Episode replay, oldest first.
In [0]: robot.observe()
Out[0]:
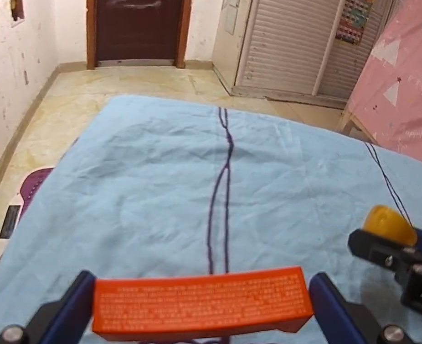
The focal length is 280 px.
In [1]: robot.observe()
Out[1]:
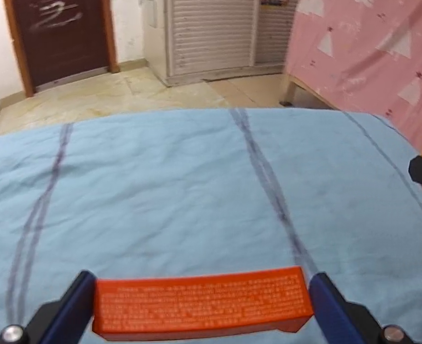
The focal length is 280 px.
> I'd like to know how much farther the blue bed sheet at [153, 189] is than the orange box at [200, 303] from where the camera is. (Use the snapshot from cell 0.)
0.12 metres
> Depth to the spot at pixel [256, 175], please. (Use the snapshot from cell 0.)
0.25 metres
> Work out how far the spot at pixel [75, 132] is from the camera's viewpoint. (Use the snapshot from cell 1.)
0.30 metres
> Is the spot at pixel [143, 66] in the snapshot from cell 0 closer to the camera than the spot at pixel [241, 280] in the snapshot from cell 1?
no
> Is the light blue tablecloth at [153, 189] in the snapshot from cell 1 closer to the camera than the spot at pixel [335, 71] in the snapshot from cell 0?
yes
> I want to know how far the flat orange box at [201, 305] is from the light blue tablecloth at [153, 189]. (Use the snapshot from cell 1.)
0.15 metres
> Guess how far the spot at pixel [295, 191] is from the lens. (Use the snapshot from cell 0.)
0.24 metres
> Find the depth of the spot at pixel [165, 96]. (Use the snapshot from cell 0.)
2.01 metres
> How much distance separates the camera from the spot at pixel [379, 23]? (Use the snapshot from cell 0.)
1.97 metres
